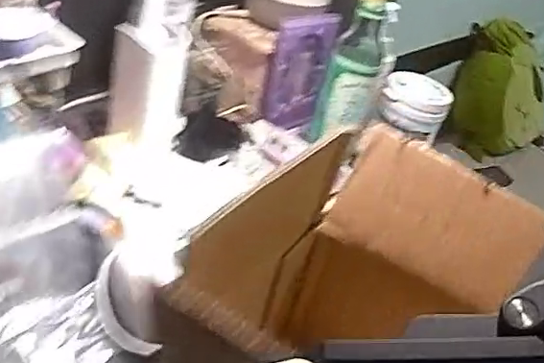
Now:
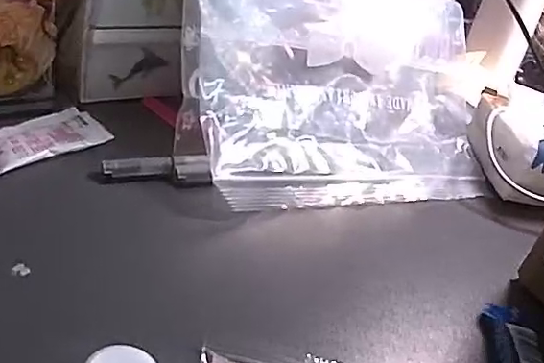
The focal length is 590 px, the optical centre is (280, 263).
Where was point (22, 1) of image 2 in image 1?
out of view
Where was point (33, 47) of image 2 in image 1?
out of view
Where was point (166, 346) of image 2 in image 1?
out of view
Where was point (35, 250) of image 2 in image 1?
out of view
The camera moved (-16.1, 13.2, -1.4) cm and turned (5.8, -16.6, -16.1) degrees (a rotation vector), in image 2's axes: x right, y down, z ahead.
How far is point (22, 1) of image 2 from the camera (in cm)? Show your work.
Same point in image 1: out of view, so can't triangulate
Estimated depth ≈ 31.2 cm
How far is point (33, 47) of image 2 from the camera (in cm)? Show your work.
Same point in image 1: out of view, so can't triangulate
Estimated depth ≈ 33.6 cm
